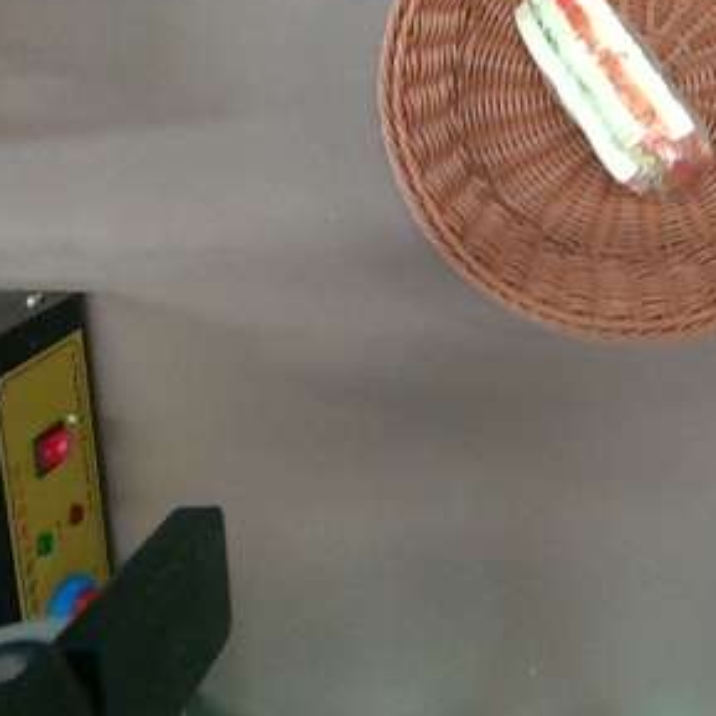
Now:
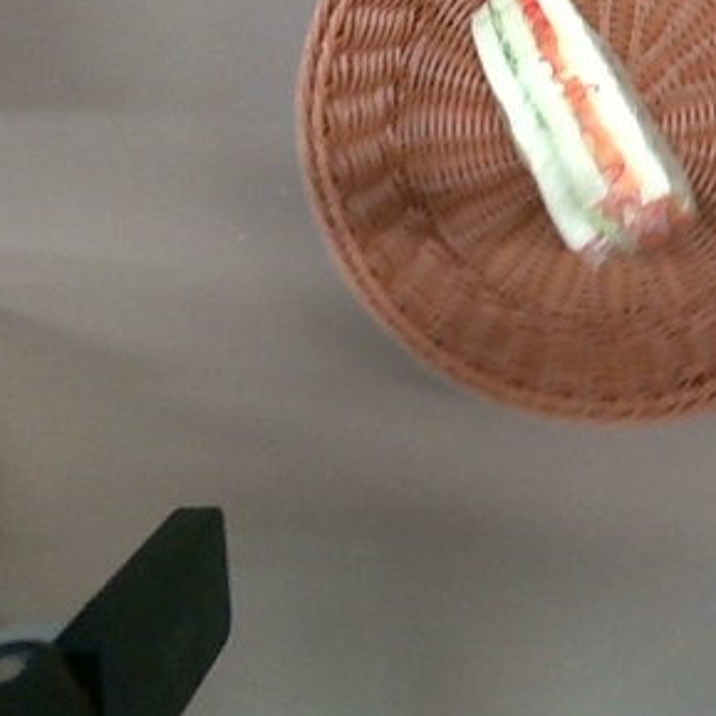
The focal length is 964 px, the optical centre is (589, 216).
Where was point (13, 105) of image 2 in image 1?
[134, 123]
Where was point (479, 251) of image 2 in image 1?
[535, 207]
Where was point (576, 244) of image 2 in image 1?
[622, 177]
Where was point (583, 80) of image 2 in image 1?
[614, 50]
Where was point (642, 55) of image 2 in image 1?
[658, 30]
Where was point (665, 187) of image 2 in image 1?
[689, 126]
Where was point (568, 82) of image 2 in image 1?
[602, 53]
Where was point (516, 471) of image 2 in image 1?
[580, 398]
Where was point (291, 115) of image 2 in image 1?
[367, 109]
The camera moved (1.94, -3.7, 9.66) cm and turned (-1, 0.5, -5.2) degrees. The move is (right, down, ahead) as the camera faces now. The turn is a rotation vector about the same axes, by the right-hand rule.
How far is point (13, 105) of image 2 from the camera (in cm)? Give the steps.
In image 1: (134, 123)
Lens distortion: small
Corrected for the turn = (134, 123) rotated by (1, -0.5, 5.2) degrees = (134, 64)
Shift in x = 134 - 13 = 121 px
Pixels from centre = 134 - 589 = -455 px
Depth = (focal length · move right - pixels from centre · move ahead) / shift = (964 · 1.94 - (-455) · 9.66) / 121 = (1870.16 - (-4395.3)) / 121 = 6265.46 / 121 = 51.8 cm
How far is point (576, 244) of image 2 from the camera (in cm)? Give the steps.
In image 1: (622, 177)
Lens distortion: small
Corrected for the turn = (622, 177) rotated by (1, -0.5, 5.2) degrees = (618, 163)
Shift in y = 163 - 244 = -81 px
Pixels from centre = 163 - 216 = -53 px
Depth = (focal length · move down - pixels from centre · move ahead) / shift = (964 · (-3.7) - (-53) · 9.66) / (-81) = (-3566.8 - (-511.98)) / (-81) = -3054.82 / (-81) = 37.7 cm
